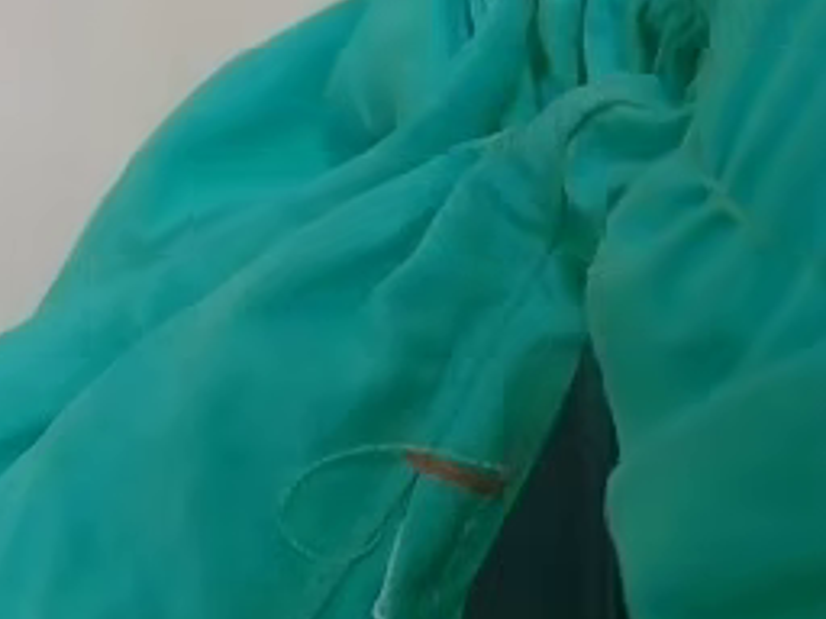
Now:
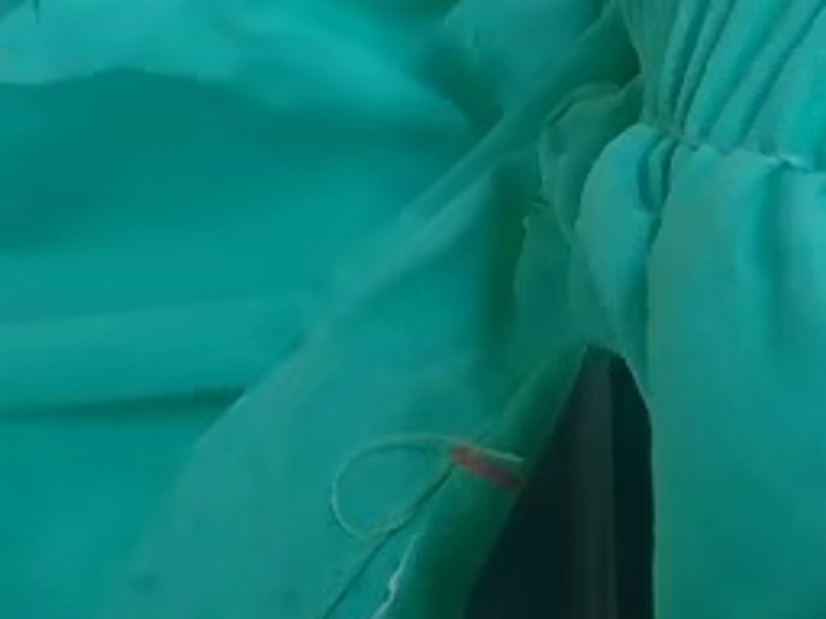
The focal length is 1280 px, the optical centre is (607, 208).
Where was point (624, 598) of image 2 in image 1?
on the gripper
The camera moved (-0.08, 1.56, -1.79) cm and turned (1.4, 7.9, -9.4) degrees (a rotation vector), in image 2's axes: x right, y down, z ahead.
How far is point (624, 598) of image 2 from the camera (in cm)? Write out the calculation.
Match in image 1: it moves with the camera, so can't triangulate
Estimated depth ≈ 6.4 cm
